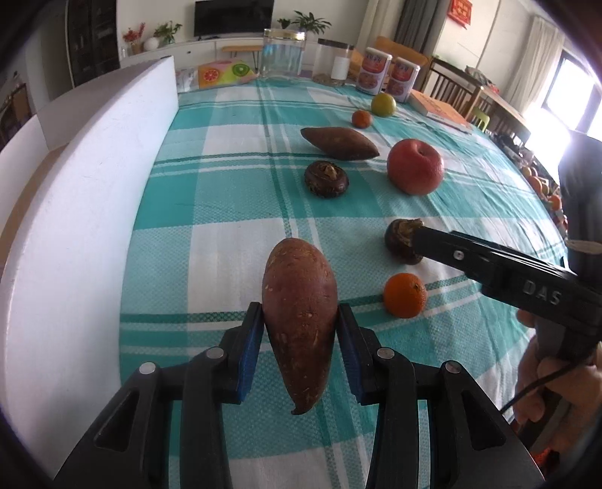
Would the sweet potato go between two walls 20 mm apart?
=> No
If I'm looking through this camera, how far away is the sweet potato (mm)?
=> Approximately 95 mm
